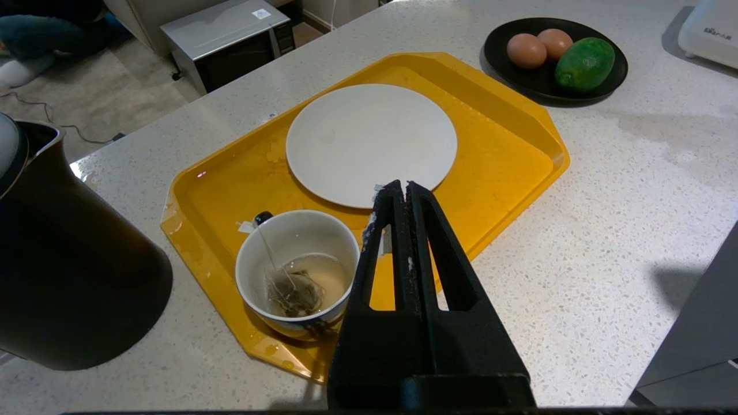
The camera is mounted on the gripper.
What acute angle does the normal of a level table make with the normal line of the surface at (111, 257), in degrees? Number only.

86

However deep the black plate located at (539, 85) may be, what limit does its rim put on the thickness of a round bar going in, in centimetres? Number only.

18.7

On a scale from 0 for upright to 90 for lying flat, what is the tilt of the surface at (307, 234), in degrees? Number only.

14

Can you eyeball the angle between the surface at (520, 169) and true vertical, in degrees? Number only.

89

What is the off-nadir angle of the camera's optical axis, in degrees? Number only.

35

